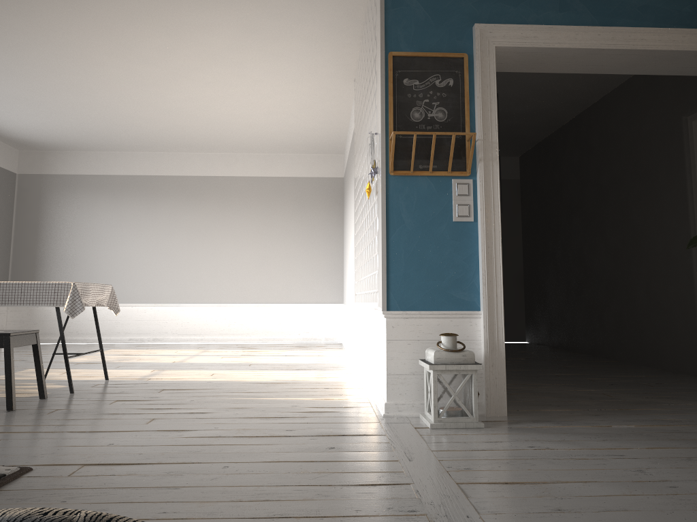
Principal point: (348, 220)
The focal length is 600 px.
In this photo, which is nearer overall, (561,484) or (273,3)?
(561,484)

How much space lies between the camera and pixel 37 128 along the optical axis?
828 centimetres

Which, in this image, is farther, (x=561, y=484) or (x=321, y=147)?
(x=321, y=147)

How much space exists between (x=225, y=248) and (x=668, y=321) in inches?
247

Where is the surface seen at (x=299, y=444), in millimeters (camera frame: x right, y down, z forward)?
(-226, 1034, 2763)

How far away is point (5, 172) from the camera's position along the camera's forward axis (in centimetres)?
911

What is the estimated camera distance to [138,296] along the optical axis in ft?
30.6

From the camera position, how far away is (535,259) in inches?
359

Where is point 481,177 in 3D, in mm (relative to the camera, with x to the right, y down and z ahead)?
(794, -256, 3595)

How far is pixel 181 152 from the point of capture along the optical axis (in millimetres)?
9647

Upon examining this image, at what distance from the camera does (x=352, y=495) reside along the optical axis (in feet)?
6.74

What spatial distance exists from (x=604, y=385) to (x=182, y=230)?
22.1 ft

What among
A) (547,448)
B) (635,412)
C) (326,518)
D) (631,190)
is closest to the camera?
(326,518)

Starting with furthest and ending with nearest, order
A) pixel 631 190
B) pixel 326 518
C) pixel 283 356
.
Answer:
1. pixel 283 356
2. pixel 631 190
3. pixel 326 518

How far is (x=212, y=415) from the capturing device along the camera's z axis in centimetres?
345

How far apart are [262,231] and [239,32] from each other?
15.2ft

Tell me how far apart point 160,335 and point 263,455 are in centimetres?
719

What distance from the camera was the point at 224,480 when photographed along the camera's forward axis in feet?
7.24

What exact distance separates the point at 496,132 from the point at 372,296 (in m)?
1.36

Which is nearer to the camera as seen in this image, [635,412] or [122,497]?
[122,497]

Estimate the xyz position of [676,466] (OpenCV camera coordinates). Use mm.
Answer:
(1313, 987, 2407)

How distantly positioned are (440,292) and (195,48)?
353cm

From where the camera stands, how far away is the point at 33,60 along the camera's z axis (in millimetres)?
5943
